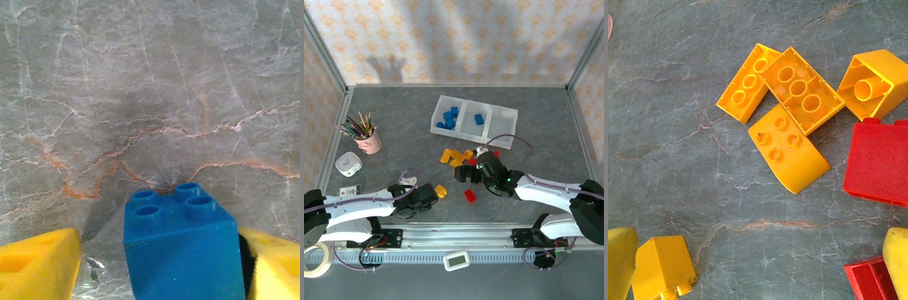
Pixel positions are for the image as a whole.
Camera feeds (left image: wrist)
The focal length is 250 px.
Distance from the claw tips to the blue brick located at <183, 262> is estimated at 2.6 centimeters.
